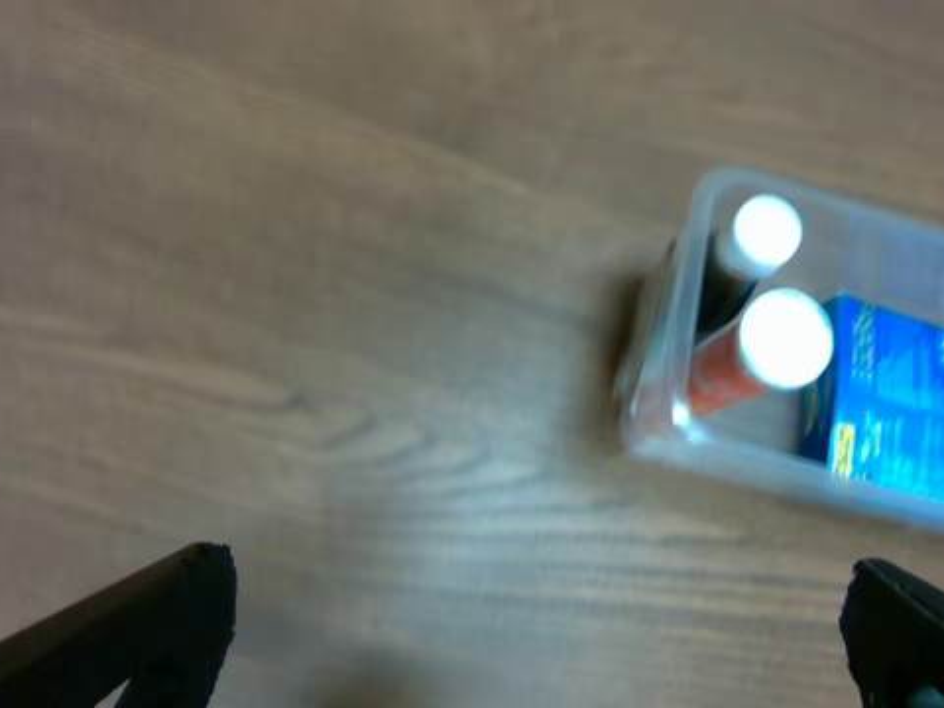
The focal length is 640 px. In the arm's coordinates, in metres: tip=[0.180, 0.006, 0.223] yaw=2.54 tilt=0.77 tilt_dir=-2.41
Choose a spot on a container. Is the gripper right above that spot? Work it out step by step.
Container: pixel (882, 256)
Spot straight below the gripper: (432, 553)
Error right in the picture ≈ 0.212 m
Error up in the picture ≈ 0.145 m
Picture right, in the arm's axes = (cos(yaw), sin(yaw)) = (cos(2.54), sin(2.54)) = (-0.824, 0.566)
Picture up, in the arm's axes = (-sin(yaw), cos(yaw)) = (-0.566, -0.824)
Move = error right × picture right + error up × picture up = 0.212 × (-0.824, 0.566) + 0.145 × (-0.566, -0.824) = (-0.257, 0.001) m
Goal = tip + move = (0.180, 0.006) + (-0.257, 0.001) = (-0.077, 0.007) m
Distance to move = √((-0.257)² + 0.001²) = 0.257 m
Lined up (within 0.02 m)? 0.257 ≥ 0.02, so no
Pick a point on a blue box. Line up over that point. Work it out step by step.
Blue box: pixel (882, 402)
Spot straight below the gripper: (432, 553)
Error right in the picture ≈ 0.236 m
Error up in the picture ≈ 0.079 m
Picture right, in the arm's axes = (cos(yaw), sin(yaw)) = (cos(2.54), sin(2.54)) = (-0.824, 0.566)
Picture up, in the arm's axes = (-sin(yaw), cos(yaw)) = (-0.566, -0.824)
Move = error right × picture right + error up × picture up = 0.236 × (-0.824, 0.566) + 0.079 × (-0.566, -0.824) = (-0.239, 0.068) m
Goal = tip + move = (0.180, 0.006) + (-0.239, 0.068) = (-0.059, 0.074) m
Distance to move = √((-0.239)² + 0.068²) = 0.248 m
Lined up to begin with (within 0.02 m)? 0.248 ≥ 0.02, so no
